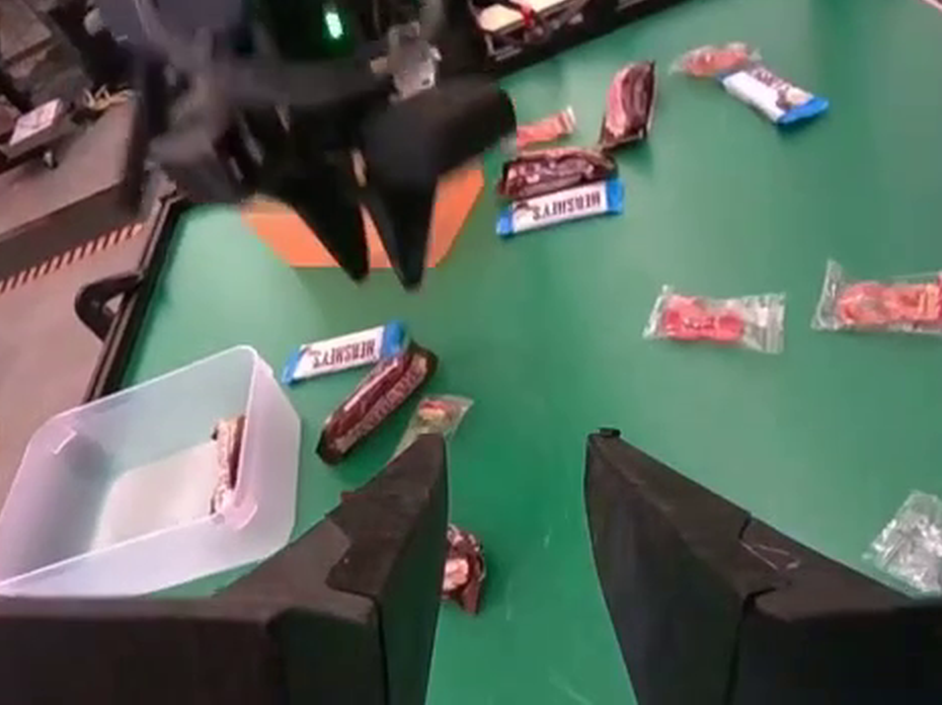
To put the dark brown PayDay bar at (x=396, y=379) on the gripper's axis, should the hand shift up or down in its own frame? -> down
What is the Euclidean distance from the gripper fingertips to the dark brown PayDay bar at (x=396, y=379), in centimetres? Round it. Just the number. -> 31
